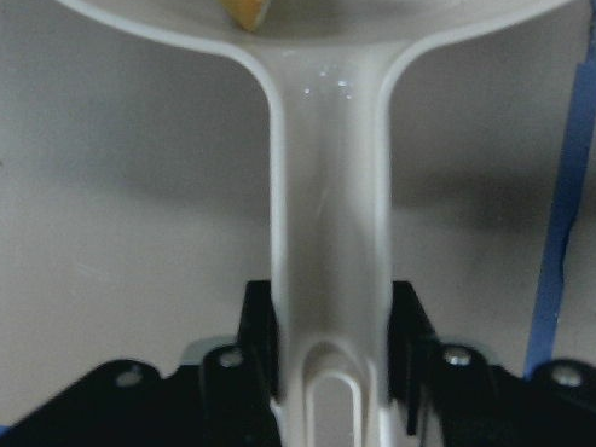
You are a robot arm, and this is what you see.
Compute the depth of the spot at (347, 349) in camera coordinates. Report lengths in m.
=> About 0.152 m.
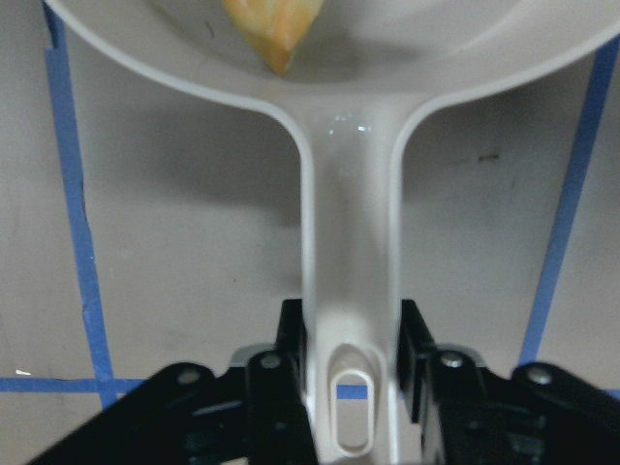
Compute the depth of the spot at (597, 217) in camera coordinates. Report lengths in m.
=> About 0.222 m.
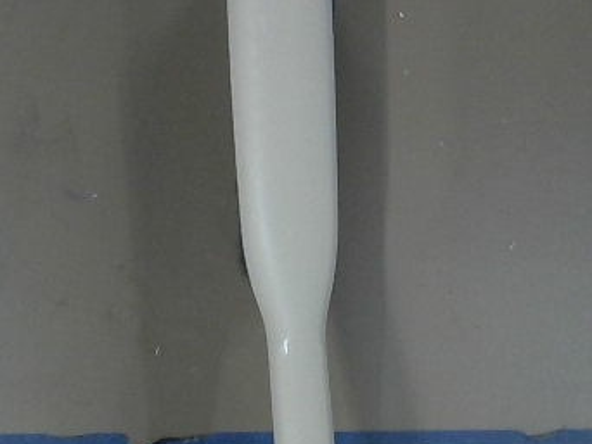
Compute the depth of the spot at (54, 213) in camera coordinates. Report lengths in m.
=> About 0.345 m.
